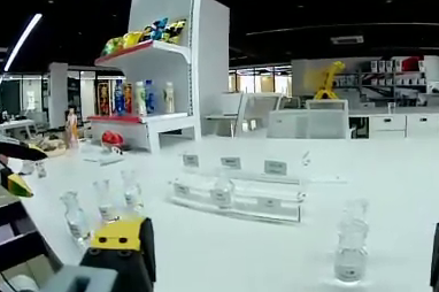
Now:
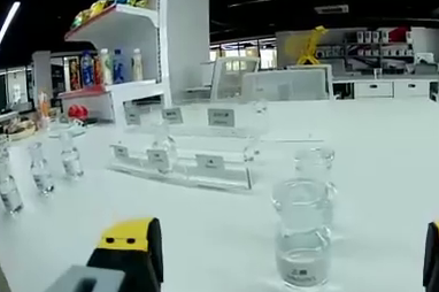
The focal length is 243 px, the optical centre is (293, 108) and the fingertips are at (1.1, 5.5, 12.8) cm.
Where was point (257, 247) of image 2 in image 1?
[308, 263]
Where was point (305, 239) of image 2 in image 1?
[353, 254]
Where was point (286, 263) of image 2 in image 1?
[341, 267]
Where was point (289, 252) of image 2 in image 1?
[342, 260]
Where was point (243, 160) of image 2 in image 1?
[296, 201]
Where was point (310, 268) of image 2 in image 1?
[357, 270]
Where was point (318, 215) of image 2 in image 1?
[360, 240]
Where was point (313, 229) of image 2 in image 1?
[357, 248]
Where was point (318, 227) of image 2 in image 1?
[361, 247]
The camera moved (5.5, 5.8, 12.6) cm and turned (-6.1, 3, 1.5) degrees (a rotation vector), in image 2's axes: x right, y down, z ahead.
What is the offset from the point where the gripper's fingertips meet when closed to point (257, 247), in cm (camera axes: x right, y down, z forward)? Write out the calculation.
In image 1: (308, 263)
Lens distortion: too large to triangulate
Depth by eye ≈ 21.2 cm
Right of the camera ≈ -3.5 cm
Down from the camera ≈ 13.9 cm
From the fingertips = (right, down, depth) - fingertips = (-3.5, 13.9, 21.2) - (1.1, 5.5, 12.8) = (-4.6, 8.4, 8.4) cm
Would closing now pinch that exact spot? no
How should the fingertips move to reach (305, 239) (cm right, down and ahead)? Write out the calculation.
In image 1: (353, 254)
Lens distortion: too large to triangulate
Depth by eye ≈ 14.9 cm
Right of the camera ≈ 0.8 cm
Down from the camera ≈ 9.0 cm
From the fingertips = (right, down, depth) - fingertips = (0.8, 9.0, 14.9) - (1.1, 5.5, 12.8) = (-0.3, 3.5, 2.1) cm
Would closing now pinch that exact spot? no
